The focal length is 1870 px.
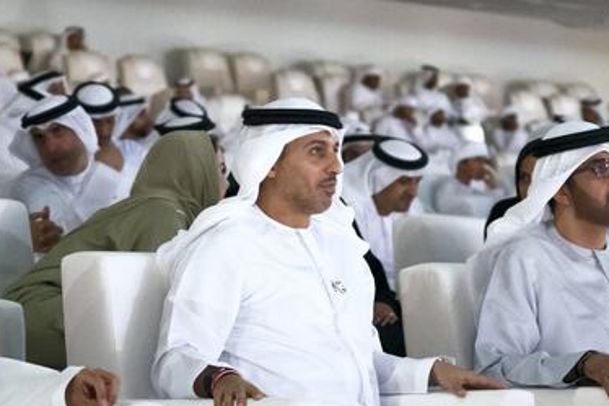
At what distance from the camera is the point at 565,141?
14.7 ft

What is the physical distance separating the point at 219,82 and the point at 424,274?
1005cm

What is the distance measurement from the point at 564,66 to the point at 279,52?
373 centimetres

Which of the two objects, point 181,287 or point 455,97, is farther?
point 455,97

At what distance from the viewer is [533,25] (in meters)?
17.8

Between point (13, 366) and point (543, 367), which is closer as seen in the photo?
point (13, 366)

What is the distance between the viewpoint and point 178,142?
16.8 ft

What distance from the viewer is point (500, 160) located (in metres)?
12.8

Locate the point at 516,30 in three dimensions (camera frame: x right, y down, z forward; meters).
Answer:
(2.01, -1.63, 17.67)

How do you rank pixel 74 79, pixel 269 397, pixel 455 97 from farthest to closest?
pixel 455 97
pixel 74 79
pixel 269 397

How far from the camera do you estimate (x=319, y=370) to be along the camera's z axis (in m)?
3.95

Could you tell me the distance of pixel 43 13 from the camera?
14172 mm

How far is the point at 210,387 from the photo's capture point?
142 inches

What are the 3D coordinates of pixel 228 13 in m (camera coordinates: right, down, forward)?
(-0.62, -1.54, 15.33)

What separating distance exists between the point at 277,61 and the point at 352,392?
1178 centimetres

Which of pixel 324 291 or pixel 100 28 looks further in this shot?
pixel 100 28

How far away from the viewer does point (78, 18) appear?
1436 cm

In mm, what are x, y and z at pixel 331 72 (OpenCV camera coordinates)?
(220, -1062, 15278)

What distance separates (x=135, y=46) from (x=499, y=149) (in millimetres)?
3068

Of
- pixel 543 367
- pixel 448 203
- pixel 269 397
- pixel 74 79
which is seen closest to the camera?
pixel 269 397

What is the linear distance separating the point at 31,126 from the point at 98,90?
1.28m

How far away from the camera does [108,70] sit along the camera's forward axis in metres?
13.1

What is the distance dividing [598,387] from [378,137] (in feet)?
12.9
